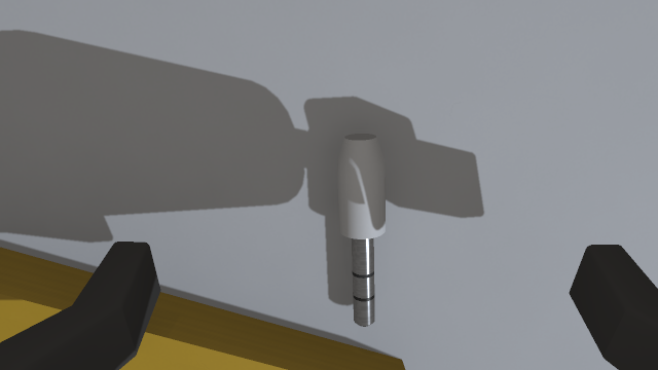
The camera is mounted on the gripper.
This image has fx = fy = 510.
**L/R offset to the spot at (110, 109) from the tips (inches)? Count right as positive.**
-2.6

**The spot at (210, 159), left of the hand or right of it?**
left

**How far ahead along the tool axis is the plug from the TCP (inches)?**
0.5

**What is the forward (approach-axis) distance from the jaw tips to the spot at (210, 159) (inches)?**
1.0

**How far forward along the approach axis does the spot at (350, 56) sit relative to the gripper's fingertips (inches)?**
1.4

